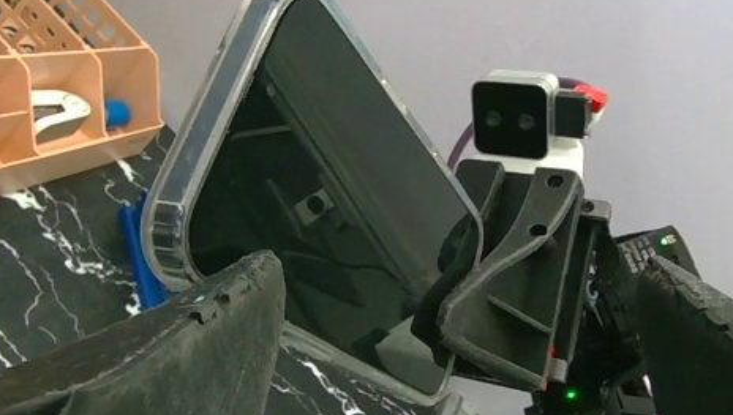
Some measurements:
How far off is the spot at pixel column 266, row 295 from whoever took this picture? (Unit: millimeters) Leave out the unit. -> 141
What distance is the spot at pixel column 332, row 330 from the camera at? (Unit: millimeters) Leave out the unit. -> 187
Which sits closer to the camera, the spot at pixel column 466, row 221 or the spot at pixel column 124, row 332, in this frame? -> spot at pixel column 124, row 332
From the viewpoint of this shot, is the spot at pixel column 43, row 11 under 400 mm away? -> No.
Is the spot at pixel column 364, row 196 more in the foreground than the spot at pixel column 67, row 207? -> Yes.
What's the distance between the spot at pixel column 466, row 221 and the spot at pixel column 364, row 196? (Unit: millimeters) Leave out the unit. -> 73
